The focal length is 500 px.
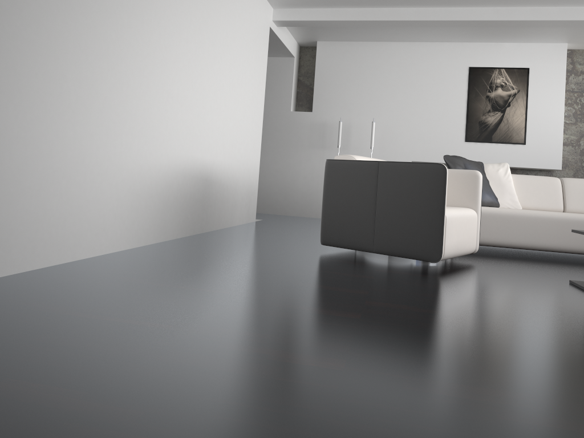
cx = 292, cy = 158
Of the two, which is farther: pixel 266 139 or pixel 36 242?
pixel 266 139

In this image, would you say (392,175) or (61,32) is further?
(392,175)

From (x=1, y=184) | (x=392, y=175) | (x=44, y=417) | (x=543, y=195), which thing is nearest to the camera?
(x=44, y=417)

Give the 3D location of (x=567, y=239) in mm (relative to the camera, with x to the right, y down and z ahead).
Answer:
(2249, 661, 4096)

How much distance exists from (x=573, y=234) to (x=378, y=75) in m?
3.52

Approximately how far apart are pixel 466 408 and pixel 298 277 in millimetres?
1457

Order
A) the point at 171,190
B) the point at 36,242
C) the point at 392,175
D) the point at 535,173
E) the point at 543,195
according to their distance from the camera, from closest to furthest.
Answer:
the point at 36,242, the point at 392,175, the point at 171,190, the point at 543,195, the point at 535,173

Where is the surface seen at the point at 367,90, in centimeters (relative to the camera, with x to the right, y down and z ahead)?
(105, -95, 696)

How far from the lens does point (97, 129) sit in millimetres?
2689

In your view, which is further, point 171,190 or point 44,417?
point 171,190

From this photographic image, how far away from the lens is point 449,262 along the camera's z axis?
3.50 meters

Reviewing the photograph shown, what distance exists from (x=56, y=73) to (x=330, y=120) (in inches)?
196

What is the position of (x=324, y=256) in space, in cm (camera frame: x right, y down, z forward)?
(21, 65, 333)

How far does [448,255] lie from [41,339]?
243 cm

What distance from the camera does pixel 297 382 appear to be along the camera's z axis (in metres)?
1.21

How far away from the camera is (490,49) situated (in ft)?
21.8

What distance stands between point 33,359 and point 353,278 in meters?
1.70

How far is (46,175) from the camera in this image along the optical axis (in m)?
2.32

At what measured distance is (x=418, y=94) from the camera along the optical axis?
6804 mm

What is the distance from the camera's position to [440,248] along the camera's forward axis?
10.0ft

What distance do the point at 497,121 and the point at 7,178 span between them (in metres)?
5.94

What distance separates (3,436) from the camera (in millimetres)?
882

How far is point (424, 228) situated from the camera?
3112 mm
